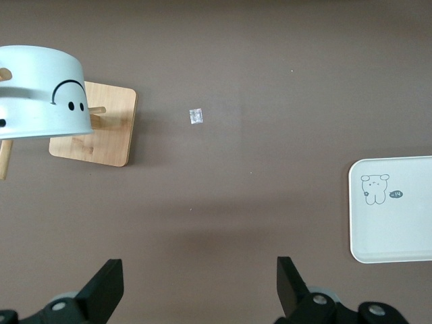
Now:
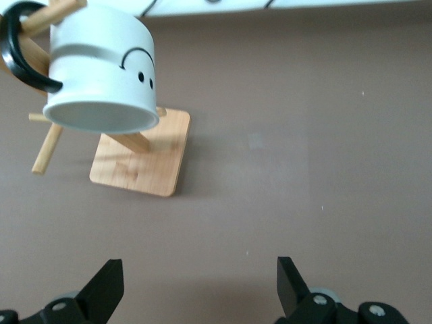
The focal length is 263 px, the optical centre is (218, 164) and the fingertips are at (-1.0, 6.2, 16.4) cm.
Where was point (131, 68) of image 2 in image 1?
[61, 101]
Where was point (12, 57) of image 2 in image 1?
out of view
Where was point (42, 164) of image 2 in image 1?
[3, 172]
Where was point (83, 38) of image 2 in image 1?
[14, 81]
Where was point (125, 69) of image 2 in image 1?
[55, 104]
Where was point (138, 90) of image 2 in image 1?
[70, 117]
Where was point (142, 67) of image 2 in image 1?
[71, 97]
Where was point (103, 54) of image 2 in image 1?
[34, 94]
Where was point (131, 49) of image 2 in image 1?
[59, 84]
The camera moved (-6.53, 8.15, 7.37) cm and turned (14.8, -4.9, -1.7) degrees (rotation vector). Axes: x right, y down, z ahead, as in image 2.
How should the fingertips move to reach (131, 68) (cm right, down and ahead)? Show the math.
Match in image 1: (61, 101)
Lens distortion: small
With the camera's turn undone = (61, 101) rotated by (-14.8, 4.9, 1.7) degrees = (95, 167)
Shift in y = 167 - 68 = 99 px
Pixels from centre = 167 - 164 = 3 px
Depth = (focal length * move down - pixels from centre * move ahead) / shift = (263 * 8.15 - 3 * 7.37) / 99 = (2143.45 - 22.11) / 99 = 2121.34 / 99 = 21.4 cm
Right of the camera = (x - centre x) * depth / focal length = (131 - 218) * 21.4 / 263 = -7.1 cm
Down from the camera = (y - centre y) * depth / focal length = (68 - 164) * 21.4 / 263 = -7.8 cm
From the fingertips = (right, down, depth) - fingertips = (-7.1, -7.8, 21.4) - (-1.0, 6.2, 16.4) = (-6.1, -14.0, 5.0) cm
Between the fingers? no
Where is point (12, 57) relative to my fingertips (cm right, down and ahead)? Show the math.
Match in image 1: out of view, so can't triangulate
Estimated depth: about 17.5 cm
Right of the camera: about -13.9 cm
Down from the camera: about -7.3 cm
From the fingertips = (right, down, depth) - fingertips = (-13.9, -7.3, 17.5) - (-1.0, 6.2, 16.4) = (-12.9, -13.5, 1.1) cm
Between the fingers? no
